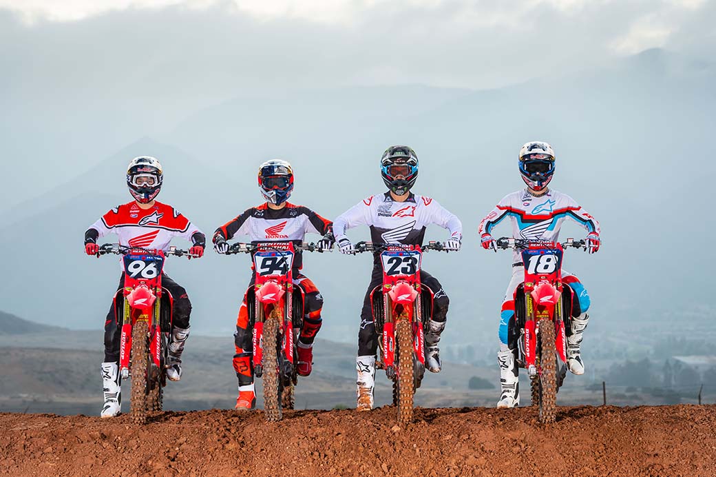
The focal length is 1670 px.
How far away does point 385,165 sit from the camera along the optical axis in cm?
2120

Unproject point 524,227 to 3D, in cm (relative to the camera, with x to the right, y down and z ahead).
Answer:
(215, -15, 2159)

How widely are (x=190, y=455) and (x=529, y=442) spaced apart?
144 inches

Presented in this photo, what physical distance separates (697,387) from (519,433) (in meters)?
22.2

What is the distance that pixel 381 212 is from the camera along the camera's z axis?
21.2 meters

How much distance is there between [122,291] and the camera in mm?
20687

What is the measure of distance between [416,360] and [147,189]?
4.74 m

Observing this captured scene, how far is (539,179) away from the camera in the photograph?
21500 mm

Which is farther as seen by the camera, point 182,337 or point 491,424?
point 182,337

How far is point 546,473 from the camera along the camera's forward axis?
1723 centimetres

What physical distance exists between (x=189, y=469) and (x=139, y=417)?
7.87 feet

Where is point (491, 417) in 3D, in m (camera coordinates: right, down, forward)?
(1.57, 2.11, 19.73)

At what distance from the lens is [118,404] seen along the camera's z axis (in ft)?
70.8

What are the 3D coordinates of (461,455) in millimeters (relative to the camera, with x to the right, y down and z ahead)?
(1092, 2289, 17625)

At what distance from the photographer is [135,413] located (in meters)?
19.7

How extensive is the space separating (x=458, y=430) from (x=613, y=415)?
2.45m

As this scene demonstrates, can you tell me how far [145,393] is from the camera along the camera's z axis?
19.7m

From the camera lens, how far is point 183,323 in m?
22.1

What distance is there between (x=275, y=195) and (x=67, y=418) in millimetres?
3937
